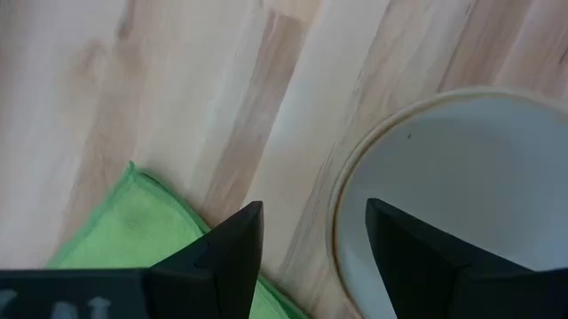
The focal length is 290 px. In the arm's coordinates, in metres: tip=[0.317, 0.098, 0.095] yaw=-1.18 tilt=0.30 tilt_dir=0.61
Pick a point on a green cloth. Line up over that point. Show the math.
Green cloth: at (134, 225)
Going straight down, the gripper lands at: (310, 180)
Gap right in the image ~ -0.129 m
Gap up in the image ~ -0.032 m
Image right, in the arm's axes = (cos(yaw), sin(yaw)) = (cos(-1.18), sin(-1.18)) = (0.381, -0.925)
Image up, in the arm's axes = (-sin(yaw), cos(yaw)) = (0.925, 0.381)
Move = gap right * image right + gap up * image up = -0.129 * (0.381, -0.925) + (-0.032) * (0.925, 0.381) = (-0.079, 0.107) m
Goal = tip + move = (0.317, 0.098) + (-0.079, 0.107) = (0.238, 0.205) m
Distance to move = sqrt((-0.079)**2 + 0.107**2) = 0.133 m
Lined up to begin with (within 0.02 m)? 0.133 >= 0.02, so no
